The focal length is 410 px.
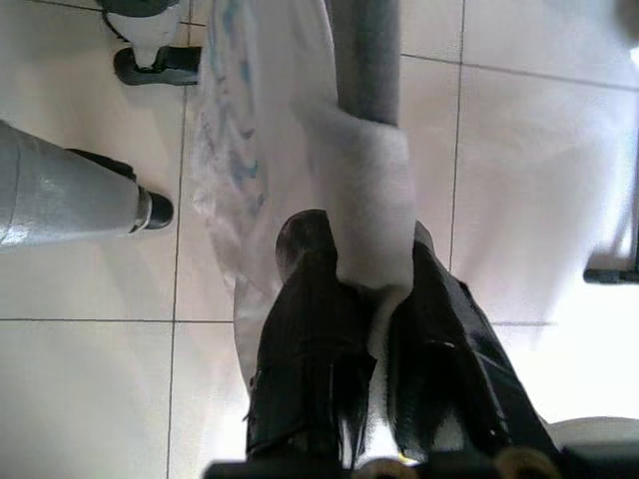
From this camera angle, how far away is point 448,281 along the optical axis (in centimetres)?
6.7

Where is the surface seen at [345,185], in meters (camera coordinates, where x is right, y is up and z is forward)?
(0.004, 0.007, 0.061)

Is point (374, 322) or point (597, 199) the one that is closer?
point (374, 322)

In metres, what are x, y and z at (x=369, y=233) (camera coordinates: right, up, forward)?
(0.008, 0.000, 0.062)

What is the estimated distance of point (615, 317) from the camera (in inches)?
34.94

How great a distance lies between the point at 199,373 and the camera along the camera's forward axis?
78.8cm

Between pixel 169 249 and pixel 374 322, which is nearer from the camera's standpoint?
pixel 374 322

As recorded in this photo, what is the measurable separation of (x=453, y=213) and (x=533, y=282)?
9.35 inches

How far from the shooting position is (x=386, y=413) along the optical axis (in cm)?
6.9

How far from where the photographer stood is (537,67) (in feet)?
2.91

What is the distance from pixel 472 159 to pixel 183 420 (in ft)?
2.65

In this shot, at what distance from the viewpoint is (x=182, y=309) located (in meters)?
0.77

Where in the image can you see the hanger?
[363, 60]

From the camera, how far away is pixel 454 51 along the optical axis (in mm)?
864

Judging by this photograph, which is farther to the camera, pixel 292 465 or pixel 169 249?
pixel 169 249

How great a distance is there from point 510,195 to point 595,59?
0.38m

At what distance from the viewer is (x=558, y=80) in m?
0.89

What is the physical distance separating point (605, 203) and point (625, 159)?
0.377ft
